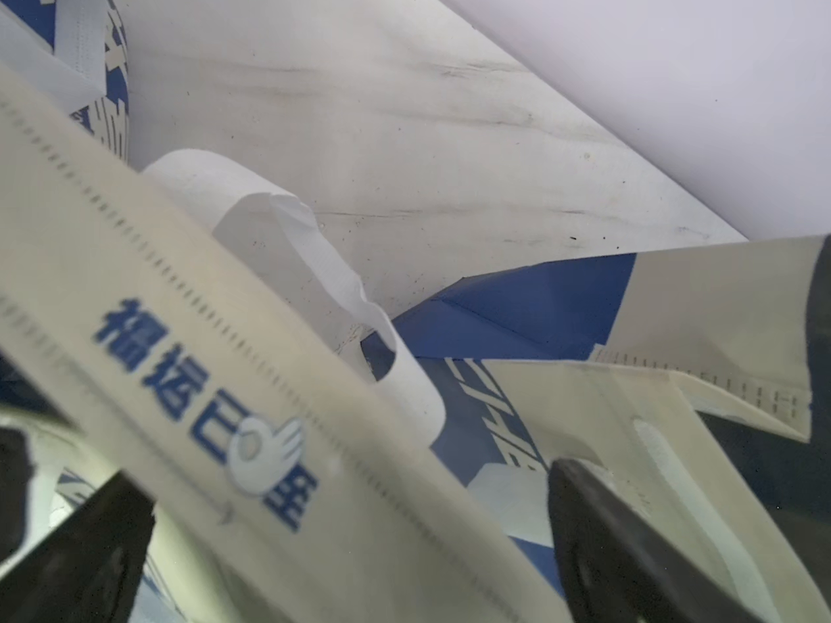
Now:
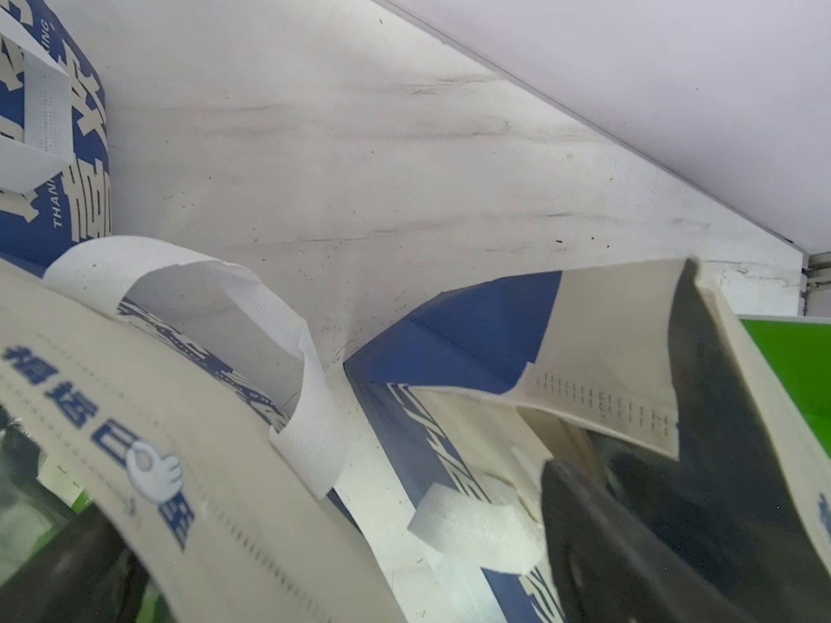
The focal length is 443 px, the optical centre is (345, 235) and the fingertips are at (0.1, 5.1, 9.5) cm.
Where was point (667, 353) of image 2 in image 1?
[803, 331]
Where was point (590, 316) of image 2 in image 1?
[687, 295]
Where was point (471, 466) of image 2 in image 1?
[542, 446]
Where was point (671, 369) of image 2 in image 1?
[807, 348]
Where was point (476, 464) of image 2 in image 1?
[553, 443]
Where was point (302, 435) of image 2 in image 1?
[406, 387]
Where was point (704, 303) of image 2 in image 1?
out of view
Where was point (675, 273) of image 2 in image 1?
[813, 248]
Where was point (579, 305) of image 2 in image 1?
[668, 285]
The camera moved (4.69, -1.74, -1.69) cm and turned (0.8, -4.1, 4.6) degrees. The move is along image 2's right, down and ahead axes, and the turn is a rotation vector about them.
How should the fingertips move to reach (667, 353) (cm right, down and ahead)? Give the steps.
Same point in image 1: (803, 331)
Lens distortion: small
With the camera's turn undone = (803, 331) rotated by (-0.8, 4.1, -4.6) degrees = (883, 304)
Parallax in x = 883 − 667 = 216 px
Pixels from centre = 883 − 345 = 538 px
Depth = (focal length × move right − pixels from centre × move ahead) ÷ parallax = (443 × 4.69 − 538 × (-1.69)) ÷ 216 = (2077.67 − (-909.22)) ÷ 216 = 2986.89 ÷ 216 = 13.8 cm
Right of the camera ≈ 10.1 cm
Down from the camera ≈ 3.5 cm
Offset = (right, down, depth) − fingertips = (10.1, 3.5, 13.8) − (0.1, 5.1, 9.5) = (10.0, -1.6, 4.3) cm
Between the fingers? no
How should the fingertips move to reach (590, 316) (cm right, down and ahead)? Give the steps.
Same point in image 1: (687, 295)
Lens distortion: small
With the camera's turn undone = (687, 295) rotated by (-0.8, 4.1, -4.6) degrees = (746, 274)
Parallax in x = 746 − 590 = 156 px
Pixels from centre = 746 − 345 = 401 px
Depth = (focal length × move right − pixels from centre × move ahead) ÷ parallax = (443 × 4.69 − 401 × (-1.69)) ÷ 156 = (2077.67 − (-677.69)) ÷ 156 = 2755.36 ÷ 156 = 17.7 cm
Right of the camera ≈ 9.8 cm
Down from the camera ≈ 3.0 cm
Offset = (right, down, depth) − fingertips = (9.8, 3.0, 17.7) − (0.1, 5.1, 9.5) = (9.7, -2.1, 8.2) cm
Between the fingers? no
